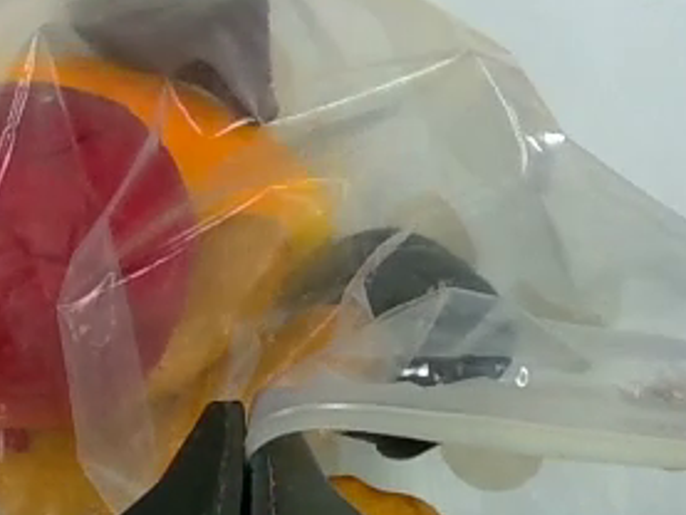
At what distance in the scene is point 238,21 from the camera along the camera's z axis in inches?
12.33

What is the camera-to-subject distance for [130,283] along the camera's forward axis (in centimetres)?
20.0

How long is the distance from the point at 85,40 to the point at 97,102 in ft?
0.198

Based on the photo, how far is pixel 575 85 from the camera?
410 mm

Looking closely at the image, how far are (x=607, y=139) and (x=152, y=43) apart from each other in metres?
0.212

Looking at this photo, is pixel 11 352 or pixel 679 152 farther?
pixel 679 152

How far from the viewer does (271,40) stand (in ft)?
1.054

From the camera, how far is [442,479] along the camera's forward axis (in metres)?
0.332

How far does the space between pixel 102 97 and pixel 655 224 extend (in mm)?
269

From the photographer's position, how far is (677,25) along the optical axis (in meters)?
0.460

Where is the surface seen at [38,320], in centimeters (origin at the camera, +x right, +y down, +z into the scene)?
(-6.3, 1.3, 19.4)

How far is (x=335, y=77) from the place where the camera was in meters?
0.336

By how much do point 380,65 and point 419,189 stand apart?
4.6cm

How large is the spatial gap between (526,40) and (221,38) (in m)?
0.147

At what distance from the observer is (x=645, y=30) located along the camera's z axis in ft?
1.461

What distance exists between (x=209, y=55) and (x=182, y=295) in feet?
0.377

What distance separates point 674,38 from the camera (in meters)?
0.456

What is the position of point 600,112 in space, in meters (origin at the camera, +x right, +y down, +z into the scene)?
(0.105, -0.059, 0.416)

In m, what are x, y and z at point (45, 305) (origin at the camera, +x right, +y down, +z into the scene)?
(-0.062, 0.010, 0.195)
